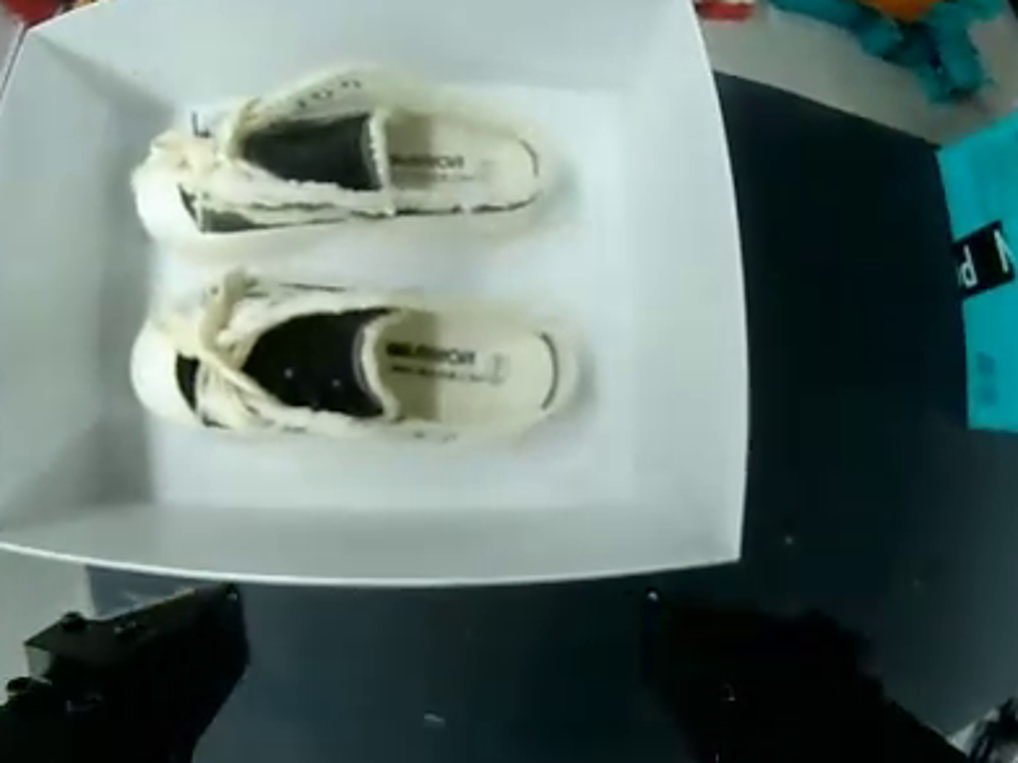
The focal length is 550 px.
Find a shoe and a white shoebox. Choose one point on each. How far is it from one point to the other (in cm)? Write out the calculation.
Shoe: at (264, 355), depth ≈ 27.9 cm
White shoebox: at (623, 485), depth ≈ 34.6 cm
Difference across the image ≈ 22.7 cm
Depth difference = 34.6 − 27.9 = 6.7 cm
Total distance = √(difference across the image² + depth difference²) = √(22.7² + 6.7²) = 23.7 cm
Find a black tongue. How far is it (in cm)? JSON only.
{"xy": [324, 152], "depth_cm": 26.8}
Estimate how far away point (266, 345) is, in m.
0.279
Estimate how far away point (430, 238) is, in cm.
33.9
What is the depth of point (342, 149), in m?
0.269
